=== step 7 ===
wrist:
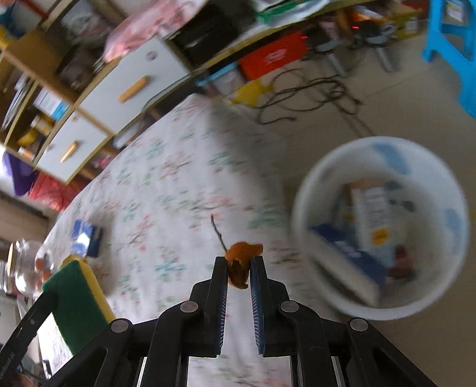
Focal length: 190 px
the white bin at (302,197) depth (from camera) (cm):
21
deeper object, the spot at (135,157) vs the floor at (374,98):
floor at (374,98)
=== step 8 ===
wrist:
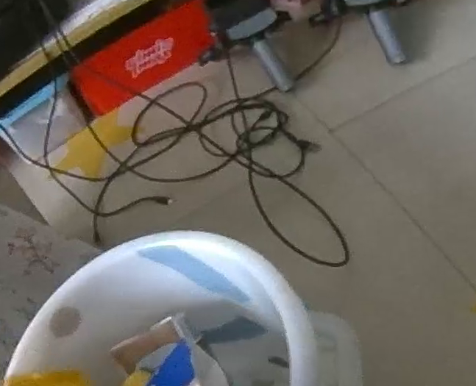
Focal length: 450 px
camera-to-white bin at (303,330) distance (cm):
23
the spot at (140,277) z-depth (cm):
32
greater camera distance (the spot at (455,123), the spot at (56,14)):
spot at (56,14)
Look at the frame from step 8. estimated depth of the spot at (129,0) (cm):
79
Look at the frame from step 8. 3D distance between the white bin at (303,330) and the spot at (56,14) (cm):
78
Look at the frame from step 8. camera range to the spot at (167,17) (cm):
89
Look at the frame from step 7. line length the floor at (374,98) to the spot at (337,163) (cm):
56
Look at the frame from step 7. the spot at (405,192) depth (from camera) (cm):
23
